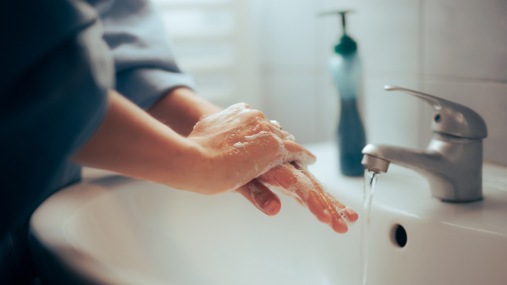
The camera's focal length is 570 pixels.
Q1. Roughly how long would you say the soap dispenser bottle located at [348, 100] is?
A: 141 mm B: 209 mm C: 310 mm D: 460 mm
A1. B

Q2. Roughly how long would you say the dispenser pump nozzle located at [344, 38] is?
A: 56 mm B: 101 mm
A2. A

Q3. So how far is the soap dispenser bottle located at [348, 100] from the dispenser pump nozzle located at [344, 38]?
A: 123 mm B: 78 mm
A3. B

